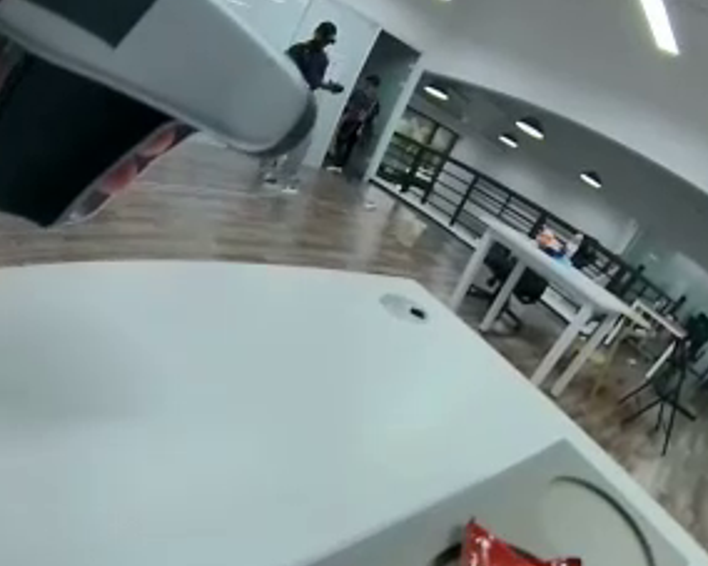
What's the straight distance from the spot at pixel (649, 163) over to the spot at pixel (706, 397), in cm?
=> about 365.4 centimetres
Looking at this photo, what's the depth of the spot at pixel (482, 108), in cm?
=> about 548.3 centimetres
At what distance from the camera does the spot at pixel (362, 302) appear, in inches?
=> about 17.7 inches
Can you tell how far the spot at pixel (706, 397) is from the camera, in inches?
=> about 153.8 inches
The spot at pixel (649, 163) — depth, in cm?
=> about 343.5 centimetres
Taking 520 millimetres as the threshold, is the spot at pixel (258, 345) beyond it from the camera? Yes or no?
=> no
